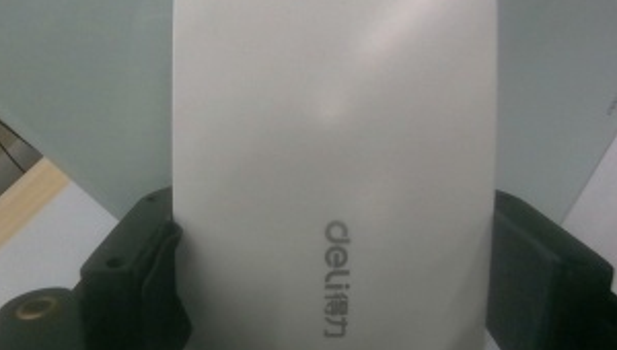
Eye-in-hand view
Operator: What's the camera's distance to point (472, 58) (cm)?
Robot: 8.4
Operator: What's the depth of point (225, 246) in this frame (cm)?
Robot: 8.4
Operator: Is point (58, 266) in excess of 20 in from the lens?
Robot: No
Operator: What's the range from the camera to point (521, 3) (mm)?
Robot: 173
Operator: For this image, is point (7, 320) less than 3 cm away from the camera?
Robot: No
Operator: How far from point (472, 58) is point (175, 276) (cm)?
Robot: 6.9
